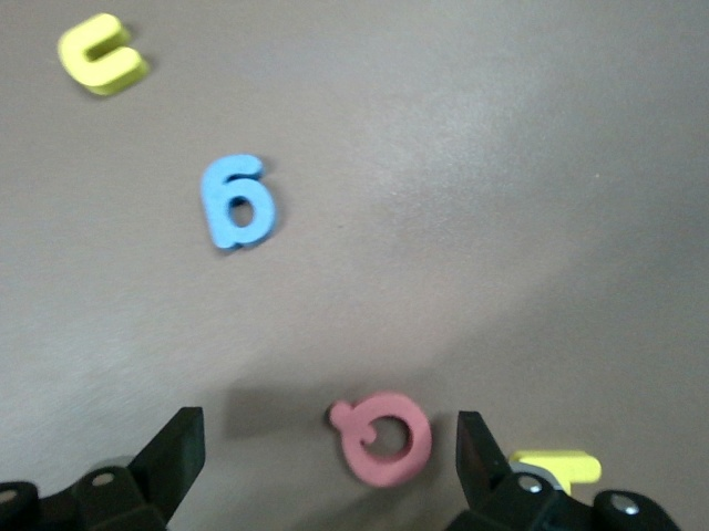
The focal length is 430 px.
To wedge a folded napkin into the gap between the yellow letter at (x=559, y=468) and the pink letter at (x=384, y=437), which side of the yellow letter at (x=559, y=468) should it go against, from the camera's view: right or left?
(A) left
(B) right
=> (A) left
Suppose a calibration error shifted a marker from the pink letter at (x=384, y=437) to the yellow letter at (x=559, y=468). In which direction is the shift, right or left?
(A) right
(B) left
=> (A) right
